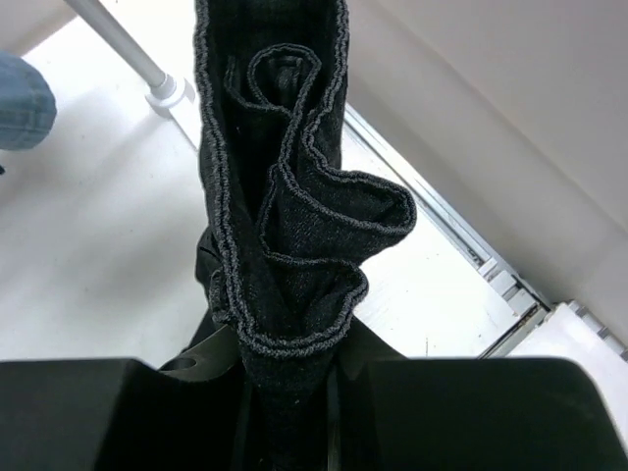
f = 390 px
Query: What is the distance between the camera and the white rack pole at 118,39? Tell me briefly.
Result: 38.8 centimeters.
Query: What is the distance between the camera and pixel 63,104? Tell me briefly.
Result: 52.3 centimeters.
Query: What is the distance between the camera and the trousers at 285,196? Tell me briefly.
Result: 9.9 centimeters.
Query: What is the distance between the camera and pixel 498,102? Tell me briefly.
Result: 31.7 centimeters.
Query: What is the distance between the camera and pixel 58,259? Tell me briefly.
Result: 47.5 centimeters.
Query: What is the distance between the camera and pixel 307,183? Tell me briefly.
Result: 9.9 centimeters.
